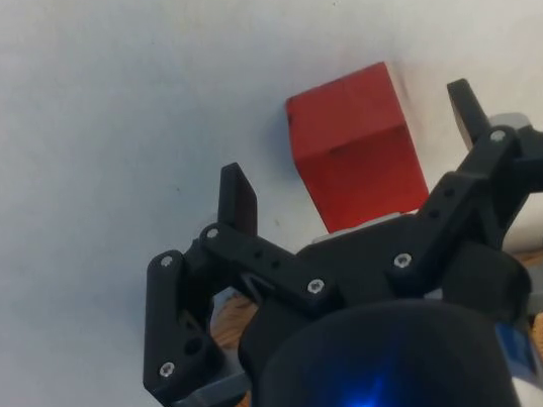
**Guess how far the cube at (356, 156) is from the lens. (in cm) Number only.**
25.3

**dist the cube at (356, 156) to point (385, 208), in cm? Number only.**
3.3

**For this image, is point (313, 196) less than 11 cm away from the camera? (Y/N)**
N.

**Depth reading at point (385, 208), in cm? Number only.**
27.3

